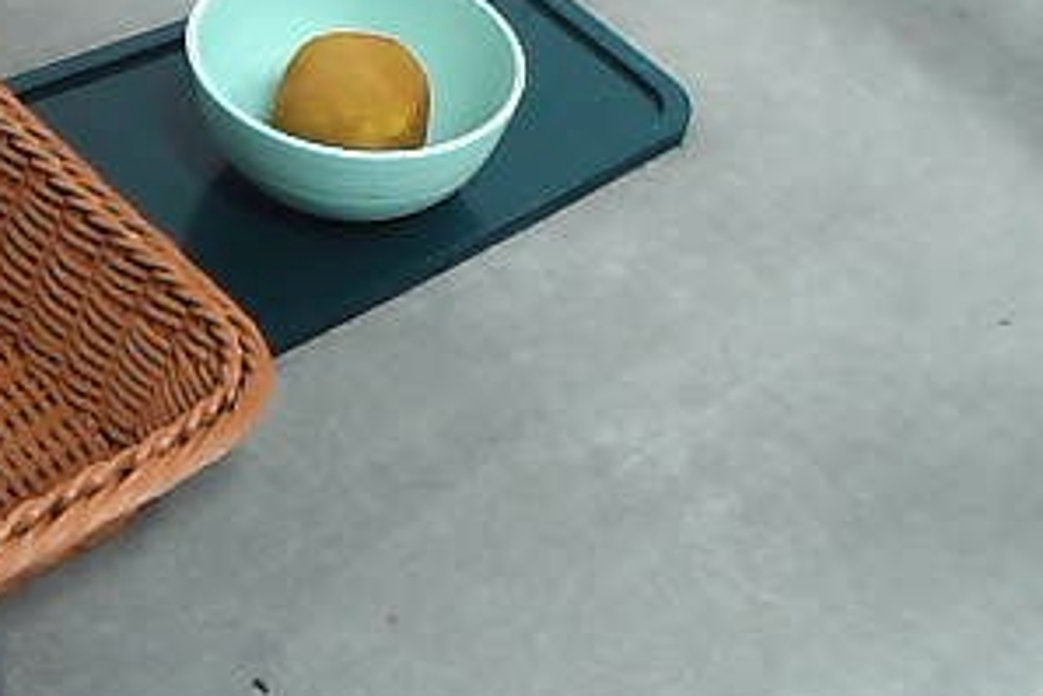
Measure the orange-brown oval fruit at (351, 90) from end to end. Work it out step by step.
Physical size: about 5.4 cm
Opposite edges: (278, 90), (428, 90)
Size in the image = 428 - 278 = 150 px
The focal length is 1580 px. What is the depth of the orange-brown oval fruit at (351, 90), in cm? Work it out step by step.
Depth = focal length * physical size / size in the image = 1580 * 5.4 / 150 = 56.9 cm
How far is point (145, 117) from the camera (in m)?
0.605
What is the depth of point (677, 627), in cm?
48.9
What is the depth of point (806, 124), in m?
0.686
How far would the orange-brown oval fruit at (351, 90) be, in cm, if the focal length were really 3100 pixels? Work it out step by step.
Depth = focal length * physical size / size in the image = 3100 * 5.4 / 150 = 111.6 cm
